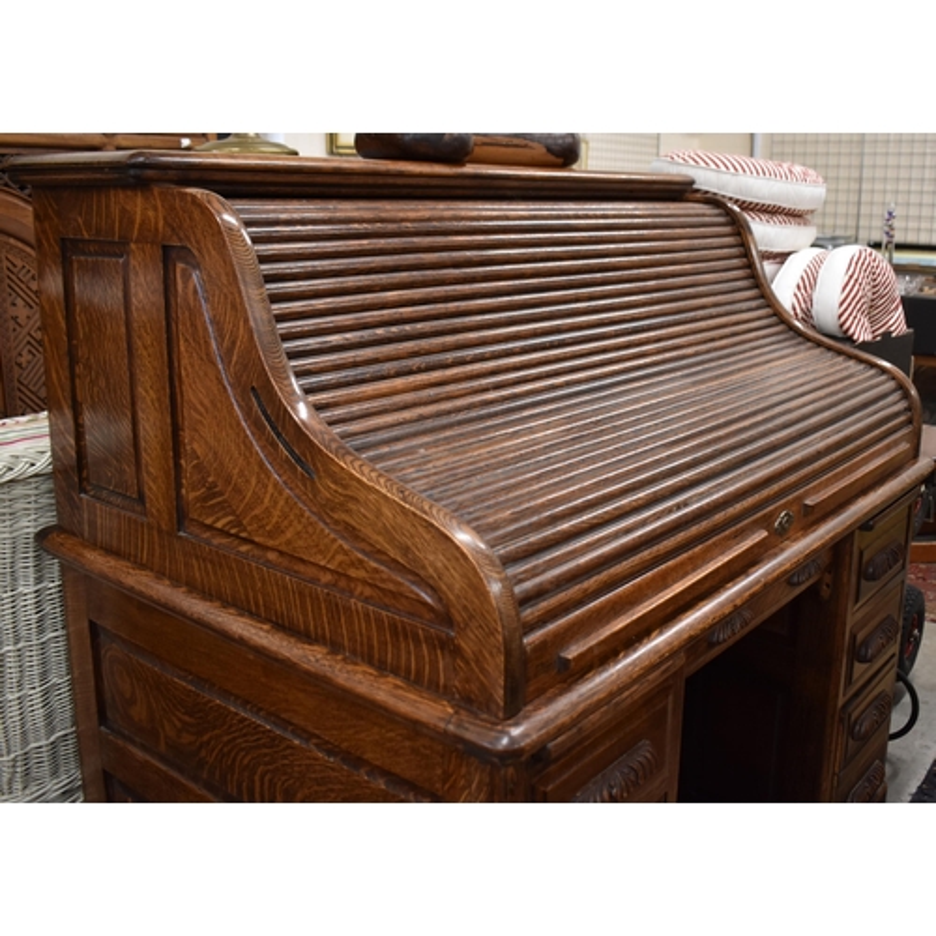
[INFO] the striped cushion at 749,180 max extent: 0.43 m
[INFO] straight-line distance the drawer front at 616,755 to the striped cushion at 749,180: 1.95 m
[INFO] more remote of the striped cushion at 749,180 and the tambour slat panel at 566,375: The striped cushion
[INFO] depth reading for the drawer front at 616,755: 2.42 m
